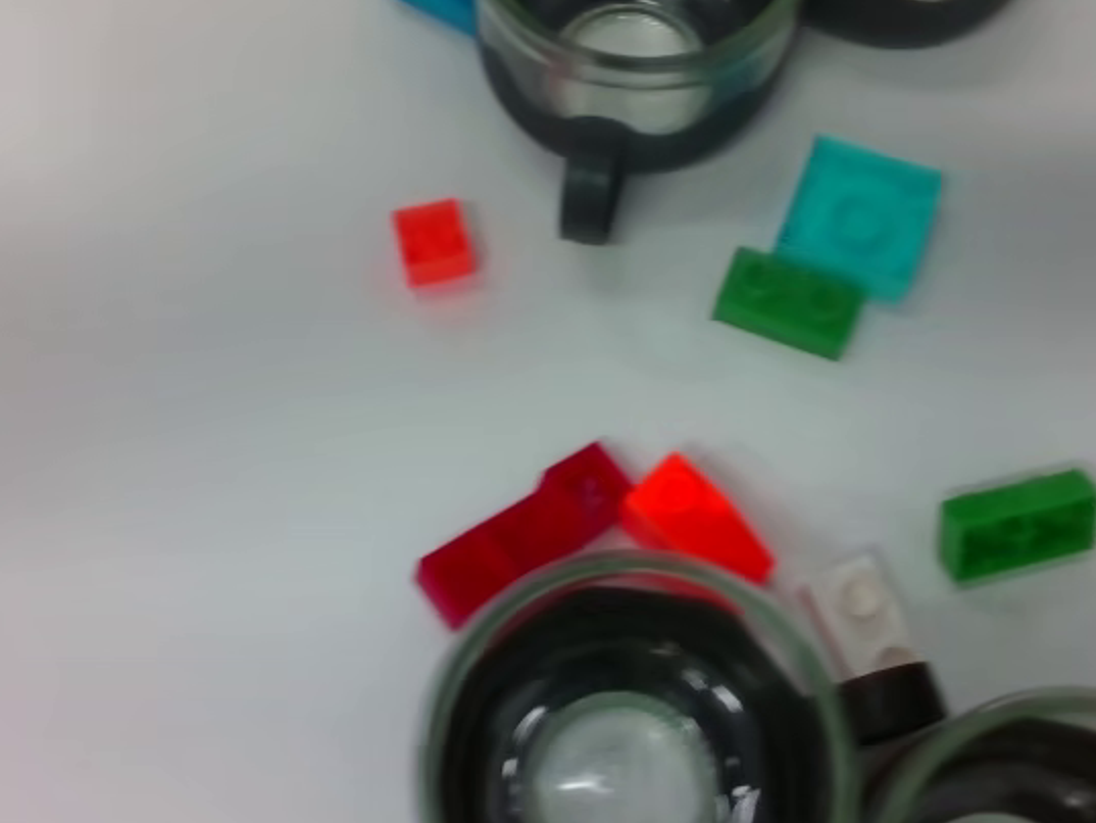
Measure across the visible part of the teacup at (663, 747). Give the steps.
Physical size ≈ 8.3 cm
Endpoints: (423, 747), (856, 747)
Size in the image = 856 - 423 = 433 px
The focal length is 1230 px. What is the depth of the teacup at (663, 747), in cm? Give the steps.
Distance = focal length · physical size / size in the image = 1230 · 8.3 / 433 = 23.6 cm
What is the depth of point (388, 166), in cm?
31.0
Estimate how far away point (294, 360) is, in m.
0.290
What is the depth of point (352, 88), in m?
0.318
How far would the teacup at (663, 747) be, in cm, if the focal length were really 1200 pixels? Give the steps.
Distance = focal length · physical size / size in the image = 1200 · 8.3 / 433 = 23.0 cm
